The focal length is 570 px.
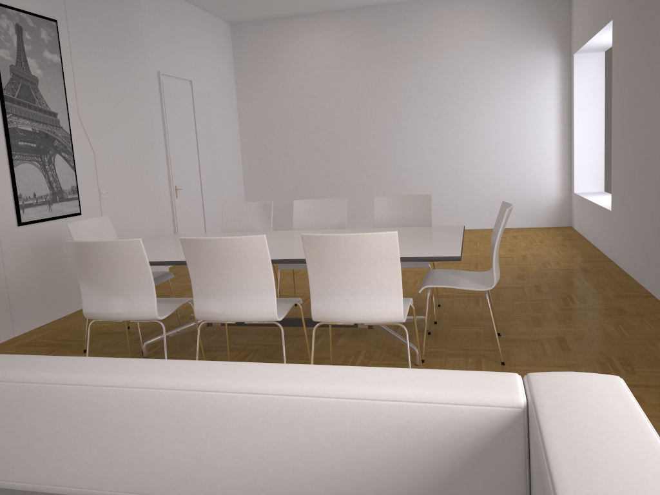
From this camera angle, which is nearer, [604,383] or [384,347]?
[604,383]

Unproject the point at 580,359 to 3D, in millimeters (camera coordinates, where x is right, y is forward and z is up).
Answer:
(1492, 3406, -738)

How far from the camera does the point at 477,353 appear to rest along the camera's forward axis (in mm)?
3606

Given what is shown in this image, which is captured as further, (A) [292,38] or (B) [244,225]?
(A) [292,38]

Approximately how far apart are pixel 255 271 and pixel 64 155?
319 centimetres

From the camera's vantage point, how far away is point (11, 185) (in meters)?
4.63

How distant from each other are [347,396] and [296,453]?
0.15 meters

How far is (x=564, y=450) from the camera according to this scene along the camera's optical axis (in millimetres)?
845

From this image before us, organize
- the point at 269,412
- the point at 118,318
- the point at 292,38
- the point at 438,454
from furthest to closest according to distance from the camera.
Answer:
the point at 292,38
the point at 118,318
the point at 269,412
the point at 438,454

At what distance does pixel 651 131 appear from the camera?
4.57 meters

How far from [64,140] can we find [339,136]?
188 inches

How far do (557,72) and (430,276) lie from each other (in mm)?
5876

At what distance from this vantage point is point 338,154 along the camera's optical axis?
9.23m

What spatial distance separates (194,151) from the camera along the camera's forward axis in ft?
26.1

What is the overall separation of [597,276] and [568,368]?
2.43m

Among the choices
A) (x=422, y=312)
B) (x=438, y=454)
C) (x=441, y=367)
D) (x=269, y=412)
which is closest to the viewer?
(x=438, y=454)

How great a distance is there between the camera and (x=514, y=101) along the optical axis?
8.46 m

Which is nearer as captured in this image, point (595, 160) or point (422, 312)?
point (422, 312)

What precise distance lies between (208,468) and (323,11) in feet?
28.6

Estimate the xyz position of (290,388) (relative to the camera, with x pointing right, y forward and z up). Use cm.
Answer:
(-8, 114, -30)

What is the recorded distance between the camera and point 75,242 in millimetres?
3091

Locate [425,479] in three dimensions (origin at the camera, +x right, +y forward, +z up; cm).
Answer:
(17, 105, -45)

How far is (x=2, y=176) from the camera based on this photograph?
4.54 meters
